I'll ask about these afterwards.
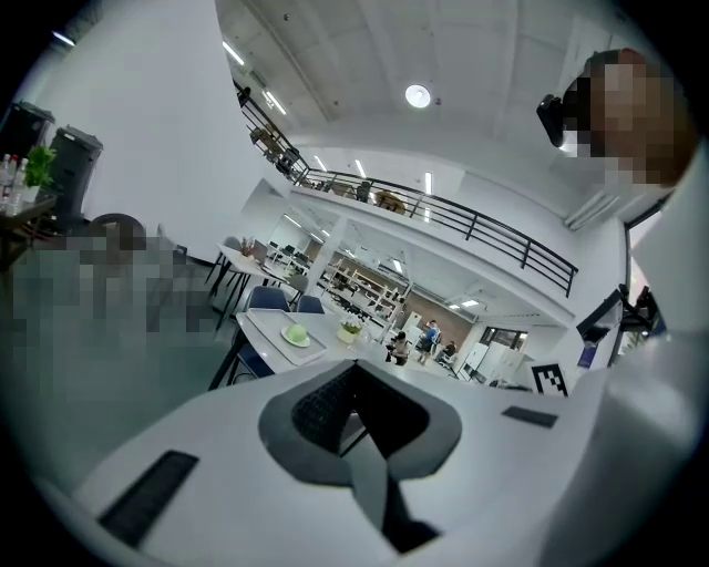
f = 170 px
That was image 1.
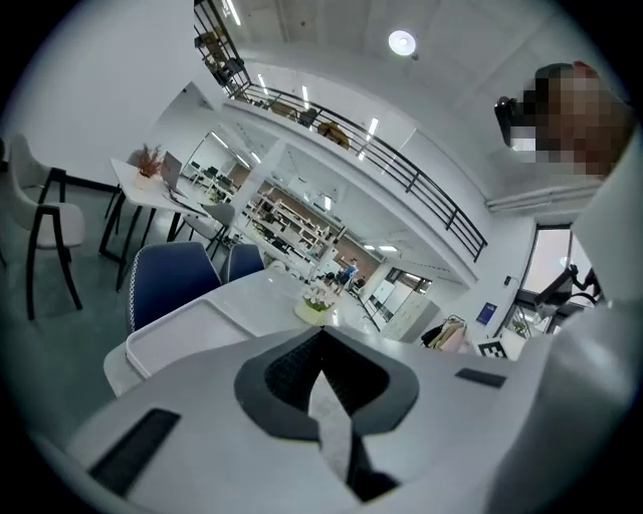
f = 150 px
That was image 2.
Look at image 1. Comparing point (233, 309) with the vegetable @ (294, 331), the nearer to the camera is the vegetable @ (294, 331).
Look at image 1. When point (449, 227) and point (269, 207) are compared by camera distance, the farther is point (269, 207).
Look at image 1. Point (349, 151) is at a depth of 5.48 metres.
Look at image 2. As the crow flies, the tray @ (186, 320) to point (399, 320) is 4.73 metres.
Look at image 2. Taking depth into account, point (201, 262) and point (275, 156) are 3.01 metres apart.
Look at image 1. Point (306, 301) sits 1.41 metres from the camera.
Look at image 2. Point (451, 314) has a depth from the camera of 2.80 metres.
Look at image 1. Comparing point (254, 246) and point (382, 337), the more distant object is point (382, 337).
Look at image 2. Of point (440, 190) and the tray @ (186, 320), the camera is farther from point (440, 190).
